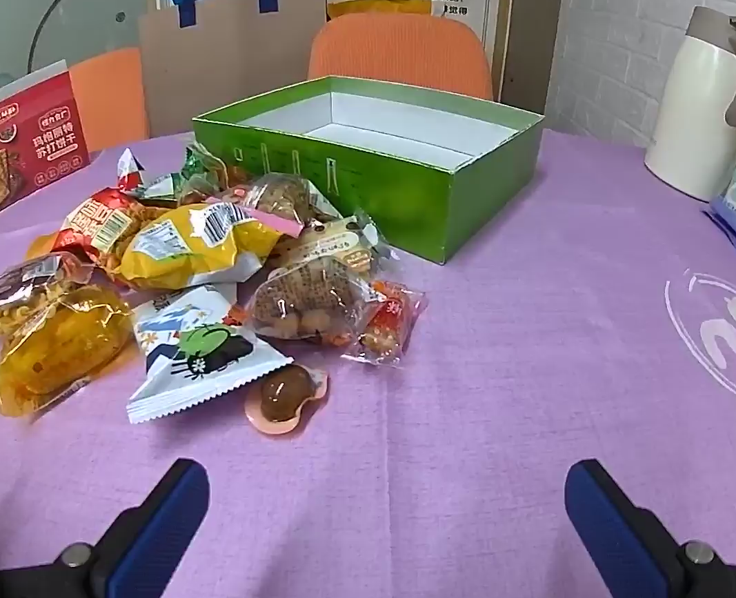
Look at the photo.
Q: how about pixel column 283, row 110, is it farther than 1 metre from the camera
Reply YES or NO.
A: NO
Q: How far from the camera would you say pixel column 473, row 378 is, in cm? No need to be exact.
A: 21 centimetres
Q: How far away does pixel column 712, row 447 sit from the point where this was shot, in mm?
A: 167 millimetres
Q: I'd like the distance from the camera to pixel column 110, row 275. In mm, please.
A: 265 millimetres
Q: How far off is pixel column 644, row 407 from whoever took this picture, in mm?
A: 191 millimetres
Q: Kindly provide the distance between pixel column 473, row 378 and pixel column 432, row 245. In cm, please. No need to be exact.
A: 10 centimetres
